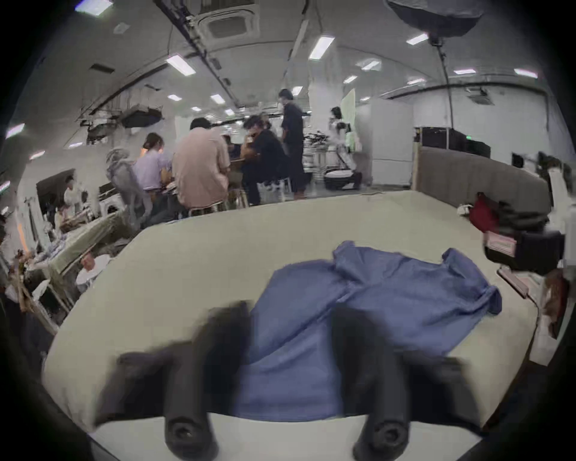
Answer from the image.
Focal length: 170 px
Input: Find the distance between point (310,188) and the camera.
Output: approximately 330 cm
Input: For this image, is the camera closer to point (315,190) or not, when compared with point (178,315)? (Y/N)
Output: N
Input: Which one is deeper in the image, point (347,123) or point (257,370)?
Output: point (347,123)
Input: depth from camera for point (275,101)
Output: approximately 582 cm
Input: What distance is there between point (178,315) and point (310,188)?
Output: approximately 324 cm
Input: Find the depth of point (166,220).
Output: approximately 136 cm
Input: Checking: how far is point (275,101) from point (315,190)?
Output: approximately 544 cm
